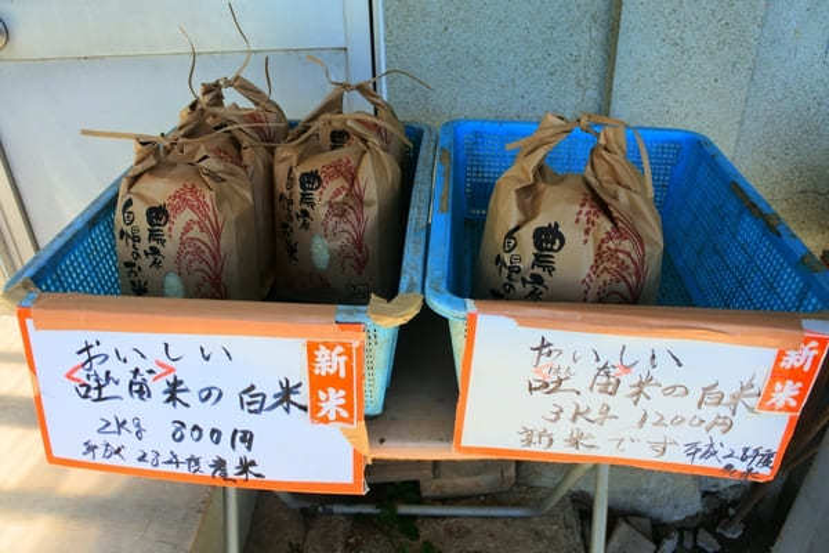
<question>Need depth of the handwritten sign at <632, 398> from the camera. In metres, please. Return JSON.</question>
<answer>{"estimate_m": 0.888}</answer>
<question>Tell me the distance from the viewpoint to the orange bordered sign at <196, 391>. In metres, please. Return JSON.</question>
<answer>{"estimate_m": 0.902}</answer>
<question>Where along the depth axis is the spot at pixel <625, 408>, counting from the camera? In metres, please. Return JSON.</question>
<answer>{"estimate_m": 0.896}</answer>
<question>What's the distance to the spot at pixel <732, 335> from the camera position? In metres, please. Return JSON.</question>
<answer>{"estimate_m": 0.842}</answer>
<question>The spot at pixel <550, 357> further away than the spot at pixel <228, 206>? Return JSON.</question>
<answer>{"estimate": false}</answer>
